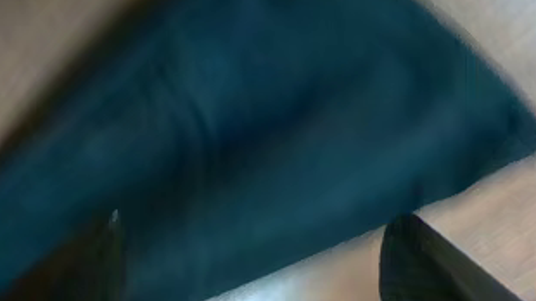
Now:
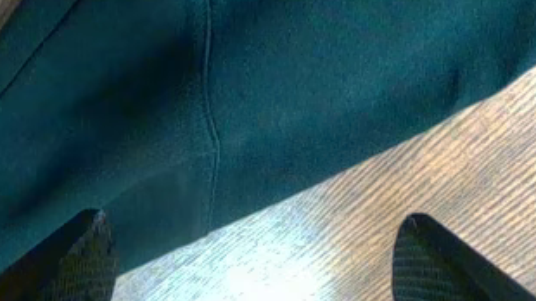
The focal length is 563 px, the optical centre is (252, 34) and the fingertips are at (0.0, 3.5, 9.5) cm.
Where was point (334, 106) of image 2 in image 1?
[312, 208]
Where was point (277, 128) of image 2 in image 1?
[262, 226]
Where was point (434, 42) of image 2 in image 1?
[400, 162]
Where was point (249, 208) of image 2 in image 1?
[239, 281]
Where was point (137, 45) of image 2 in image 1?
[135, 165]
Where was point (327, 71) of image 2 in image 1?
[306, 184]
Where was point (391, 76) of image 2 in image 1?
[362, 185]
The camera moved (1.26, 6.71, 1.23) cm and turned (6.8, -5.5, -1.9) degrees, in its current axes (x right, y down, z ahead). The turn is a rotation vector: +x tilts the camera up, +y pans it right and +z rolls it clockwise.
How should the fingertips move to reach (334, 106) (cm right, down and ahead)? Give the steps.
Same point in image 1: (312, 208)
Lens distortion: small
Without the rotation = (312, 208) rotated by (-6.8, 5.5, 1.9) degrees = (364, 291)
Disparity in y = 291 − 106 = 185 px
Pixels from centre = 291 − 34 = 257 px
Depth = (focal length × move down − pixels from centre × move ahead) ÷ disparity = (563 × 6.71 − 257 × 1.23) ÷ 185 = (3777.73 − 316.11) ÷ 185 = 3461.62 ÷ 185 = 18.7 cm
Right of the camera = (x − centre x) × depth ÷ focal length = (334 − 252) × 18.7 ÷ 563 = 2.7 cm
Down from the camera = (y − centre y) × depth ÷ focal length = (106 − 34) × 18.7 ÷ 563 = 2.4 cm
Offset = (right, down, depth) − fingertips = (2.7, 2.4, 18.7) − (0.0, 3.5, 9.5) = (2.7, -1.1, 9.2) cm
If I closed now, would that point be between the fingertips? no
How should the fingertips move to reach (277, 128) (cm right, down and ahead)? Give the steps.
Same point in image 1: (262, 226)
Lens distortion: small
Without the rotation = (262, 226) rotated by (-6.8, 5.5, 1.9) degrees = (310, 307)
Disparity in y = 307 − 128 = 179 px
Pixels from centre = 307 − 34 = 273 px
Depth = (focal length × move down − pixels from centre × move ahead) ÷ disparity = (563 × 6.71 − 273 × 1.23) ÷ 179 = (3777.73 − 335.79) ÷ 179 = 3441.94 ÷ 179 = 19.2 cm
Right of the camera = (x − centre x) × depth ÷ focal length = (277 − 252) × 19.2 ÷ 563 = 0.9 cm
Down from the camera = (y − centre y) × depth ÷ focal length = (128 − 34) × 19.2 ÷ 563 = 3.2 cm
Offset = (right, down, depth) − fingertips = (0.9, 3.2, 19.2) − (0.0, 3.5, 9.5) = (0.9, -0.3, 9.7) cm
If I closed now, would that point be between the fingertips? no
